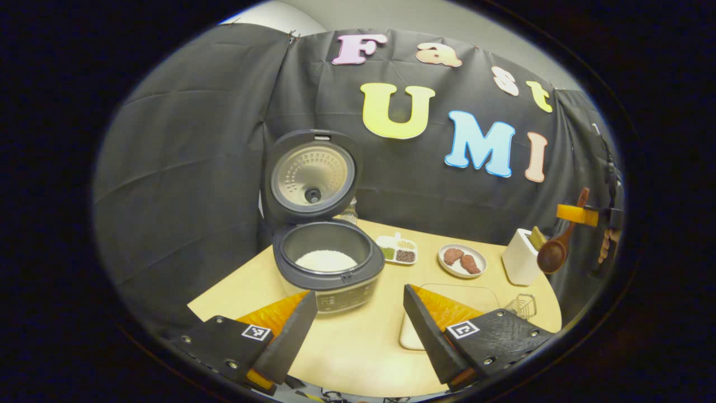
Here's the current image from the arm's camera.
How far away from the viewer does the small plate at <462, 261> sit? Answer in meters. 0.602 m
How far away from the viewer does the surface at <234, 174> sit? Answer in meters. 0.747 m
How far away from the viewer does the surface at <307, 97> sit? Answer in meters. 0.777 m
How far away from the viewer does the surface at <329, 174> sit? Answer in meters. 0.454 m
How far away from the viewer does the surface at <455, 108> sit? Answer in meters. 0.662 m
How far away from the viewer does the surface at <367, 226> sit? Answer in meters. 0.865 m
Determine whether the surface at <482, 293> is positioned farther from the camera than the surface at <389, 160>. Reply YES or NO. NO
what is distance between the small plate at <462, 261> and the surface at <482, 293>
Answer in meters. 0.182 m
